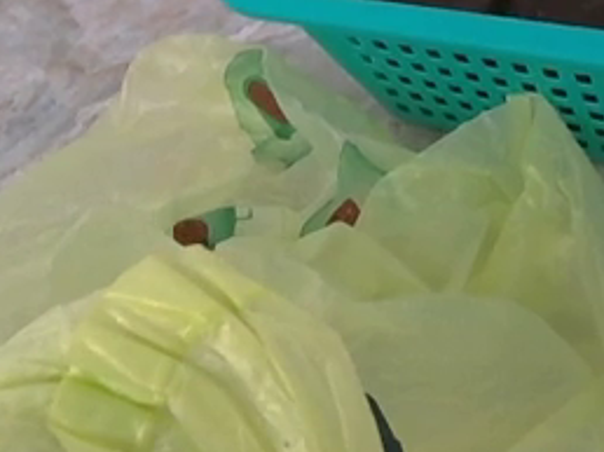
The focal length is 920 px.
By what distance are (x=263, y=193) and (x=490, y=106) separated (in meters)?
0.094

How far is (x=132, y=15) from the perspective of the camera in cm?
50.3

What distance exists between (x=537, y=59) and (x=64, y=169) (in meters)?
0.216

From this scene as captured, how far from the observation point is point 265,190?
1.192 ft

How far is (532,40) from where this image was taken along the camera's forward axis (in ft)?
0.854

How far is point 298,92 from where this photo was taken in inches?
14.38

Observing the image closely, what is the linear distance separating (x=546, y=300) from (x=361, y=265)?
0.061 m

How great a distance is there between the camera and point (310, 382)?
8.7 centimetres

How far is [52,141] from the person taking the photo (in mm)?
466

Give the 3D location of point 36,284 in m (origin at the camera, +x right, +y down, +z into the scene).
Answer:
(-0.101, 0.021, 0.355)

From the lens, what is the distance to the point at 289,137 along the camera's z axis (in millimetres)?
366

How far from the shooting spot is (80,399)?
9.4 cm

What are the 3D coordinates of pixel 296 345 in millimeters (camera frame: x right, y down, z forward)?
(-1, 11, 90)

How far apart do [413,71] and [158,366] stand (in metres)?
0.255

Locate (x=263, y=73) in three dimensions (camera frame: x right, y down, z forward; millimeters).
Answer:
(-16, -62, 370)

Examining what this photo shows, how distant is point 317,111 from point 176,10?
0.165m

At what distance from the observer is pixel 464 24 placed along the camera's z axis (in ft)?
0.891
